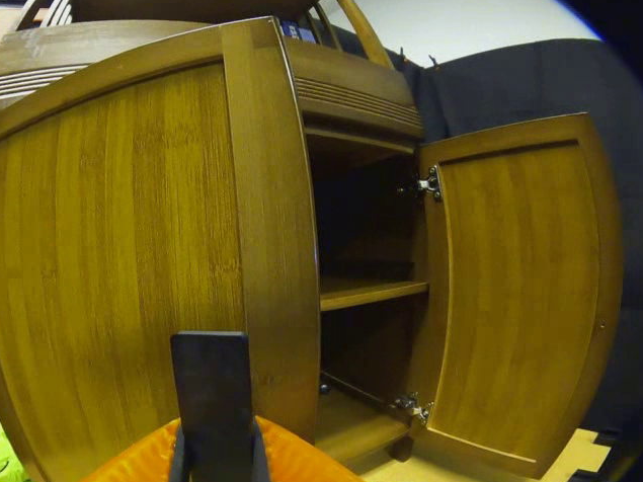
Question: How far into the scene is the surface at x=371, y=141, counting from the camera?
Answer: Roughly 15.4 inches.

Question: the depth at the surface at x=315, y=132?
Answer: Depth: 13.6 inches.

Question: From the camera, how far is the surface at x=451, y=427?
Answer: The surface at x=451, y=427 sits about 15.3 inches away.

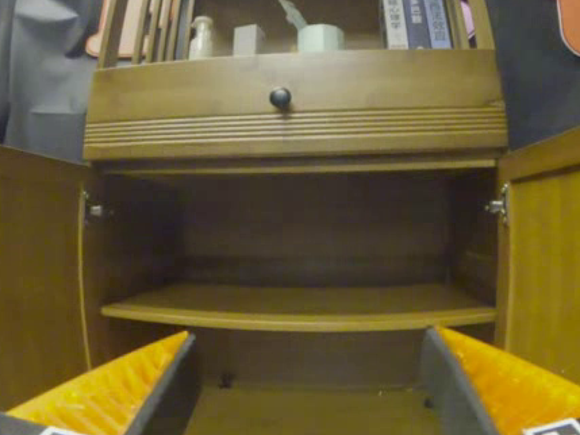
Question: How far into the scene is the brown shoe cabinet at x=290, y=129, counting from the camera?
Answer: Roughly 20.6 inches.

Question: the depth at the surface at x=379, y=127?
Answer: Depth: 20.0 inches.

Question: From the camera, how far is the surface at x=522, y=0?
Answer: The surface at x=522, y=0 sits about 34.6 inches away.

